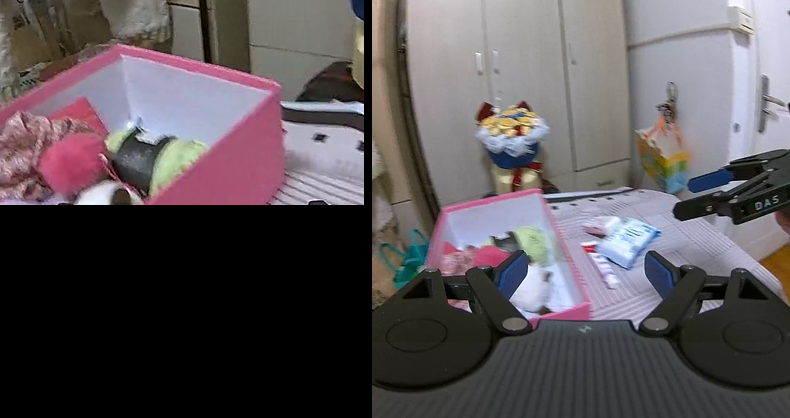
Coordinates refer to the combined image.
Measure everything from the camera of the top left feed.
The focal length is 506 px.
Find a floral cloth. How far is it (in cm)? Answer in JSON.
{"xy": [23, 147], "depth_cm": 42.4}
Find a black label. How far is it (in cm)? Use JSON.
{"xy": [137, 160], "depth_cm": 42.7}
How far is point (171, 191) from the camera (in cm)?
33.2
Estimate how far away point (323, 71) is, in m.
1.03
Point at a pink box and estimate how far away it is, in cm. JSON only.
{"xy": [195, 191], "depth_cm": 35.9}
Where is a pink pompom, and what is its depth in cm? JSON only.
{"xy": [70, 162], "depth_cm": 39.2}
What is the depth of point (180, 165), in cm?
41.1
